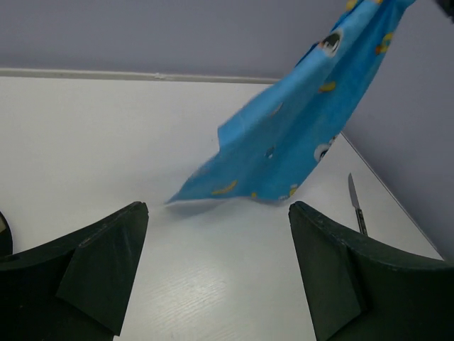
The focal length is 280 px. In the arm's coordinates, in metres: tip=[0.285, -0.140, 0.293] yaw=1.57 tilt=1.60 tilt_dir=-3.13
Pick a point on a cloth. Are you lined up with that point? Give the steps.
Cloth: at (273, 142)
Going straight down, the gripper lands at: (142, 324)
Gap right in the image ≈ 0.124 m
Gap up in the image ≈ 0.216 m
Image right, in the arm's axes = (cos(yaw), sin(yaw)) = (cos(1.57), sin(1.57)) = (0.001, 1.000)
Image up, in the arm's axes = (-sin(yaw), cos(yaw)) = (-1.000, 0.001)
Move = gap right × image right + gap up × image up = 0.124 × (0.001, 1.000) + 0.216 × (-1.000, 0.001) = (-0.216, 0.124) m
Goal = tip + move = (0.285, -0.140) + (-0.216, 0.124) = (0.069, -0.016) m
Length of the move = √((-0.216)² + 0.124²) = 0.249 m
Lined up (within 0.02 m)? 0.249 ≥ 0.02, so no
